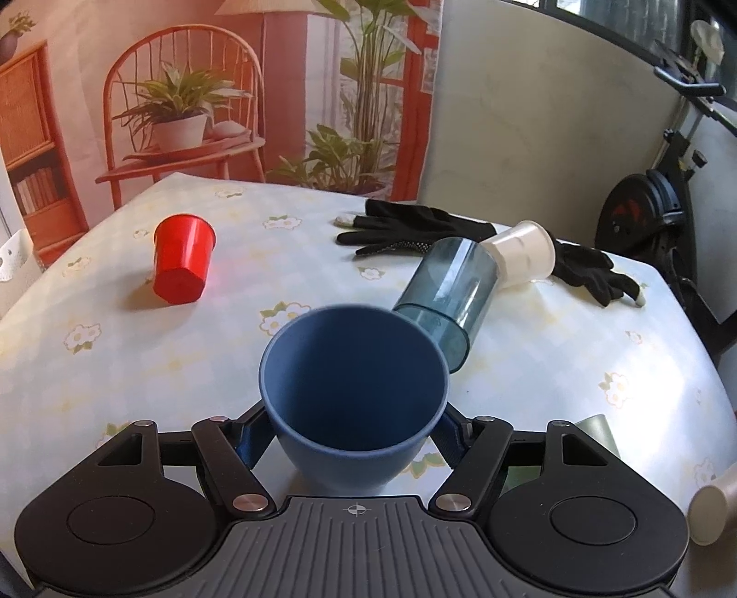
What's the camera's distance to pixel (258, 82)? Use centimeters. 67.6
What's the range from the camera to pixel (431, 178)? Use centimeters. 125.8
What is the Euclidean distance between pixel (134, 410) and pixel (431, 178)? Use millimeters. 1310
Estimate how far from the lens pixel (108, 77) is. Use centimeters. 49.2
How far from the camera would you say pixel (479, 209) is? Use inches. 51.5
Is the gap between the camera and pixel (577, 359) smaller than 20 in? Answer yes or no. Yes.
